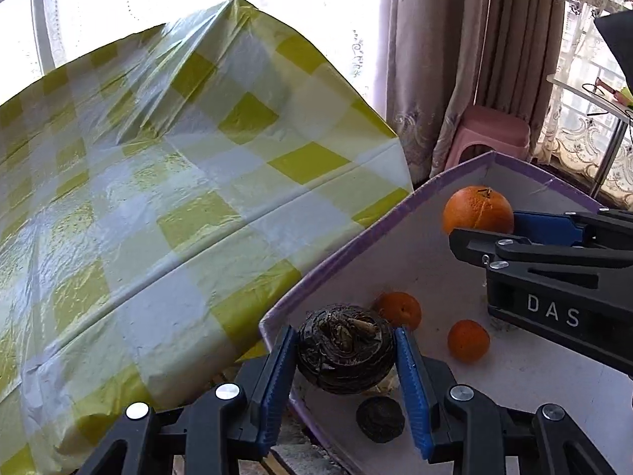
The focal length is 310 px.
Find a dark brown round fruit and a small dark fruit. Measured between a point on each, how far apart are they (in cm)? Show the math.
Dark brown round fruit: pixel (345, 349), depth: about 11.2 cm
Small dark fruit: pixel (380, 420), depth: about 20.0 cm
Difference across the image: about 8.5 cm
Depth difference = 20.0 - 11.2 = 8.8 cm
Distance = sqrt(difference across the image^2 + depth difference^2) = sqrt(8.5^2 + 8.8^2) = 12.2 cm
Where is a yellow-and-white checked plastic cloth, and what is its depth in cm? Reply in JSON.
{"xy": [146, 207], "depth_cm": 22.9}
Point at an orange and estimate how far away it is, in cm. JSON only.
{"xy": [478, 209], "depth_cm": 15.8}
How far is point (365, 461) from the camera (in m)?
0.197
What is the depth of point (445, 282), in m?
0.319
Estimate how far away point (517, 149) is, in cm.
93.8
